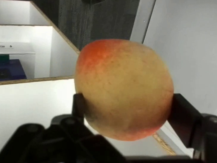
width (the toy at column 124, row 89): 7.2cm
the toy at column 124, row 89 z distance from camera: 14.5cm
